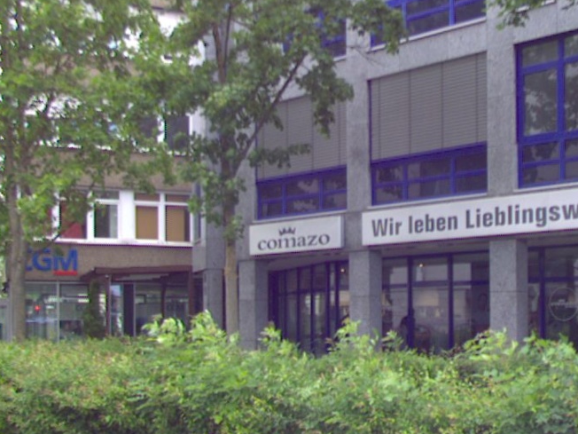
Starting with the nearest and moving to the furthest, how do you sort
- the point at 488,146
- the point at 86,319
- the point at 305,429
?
the point at 305,429 → the point at 488,146 → the point at 86,319

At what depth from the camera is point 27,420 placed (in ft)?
31.2

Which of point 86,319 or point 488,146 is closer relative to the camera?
point 488,146

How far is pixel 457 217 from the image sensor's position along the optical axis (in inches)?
692

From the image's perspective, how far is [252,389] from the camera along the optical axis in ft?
26.5

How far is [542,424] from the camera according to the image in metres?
5.31

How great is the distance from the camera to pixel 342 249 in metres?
19.9

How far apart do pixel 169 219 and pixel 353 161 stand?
15021 millimetres

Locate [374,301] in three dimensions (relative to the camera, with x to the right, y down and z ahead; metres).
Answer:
(1.92, 1.81, 19.46)

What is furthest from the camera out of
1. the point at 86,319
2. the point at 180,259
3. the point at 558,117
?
the point at 180,259

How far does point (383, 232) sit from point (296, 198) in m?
3.07

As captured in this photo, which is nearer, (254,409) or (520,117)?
(254,409)

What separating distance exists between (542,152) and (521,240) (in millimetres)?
1696

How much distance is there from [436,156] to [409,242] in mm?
1819

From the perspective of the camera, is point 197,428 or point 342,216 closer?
point 197,428

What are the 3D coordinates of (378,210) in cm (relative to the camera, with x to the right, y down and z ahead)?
(197, -12, 1925)

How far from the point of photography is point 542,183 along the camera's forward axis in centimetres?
1655

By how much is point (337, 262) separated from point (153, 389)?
50.7 feet

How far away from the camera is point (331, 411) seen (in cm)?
670

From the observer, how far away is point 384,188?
19.5 m

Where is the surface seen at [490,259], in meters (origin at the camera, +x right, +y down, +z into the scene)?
(4.81, 0.98, 20.70)

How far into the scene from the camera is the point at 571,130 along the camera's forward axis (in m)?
16.2

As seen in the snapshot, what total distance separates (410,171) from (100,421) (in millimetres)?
11135
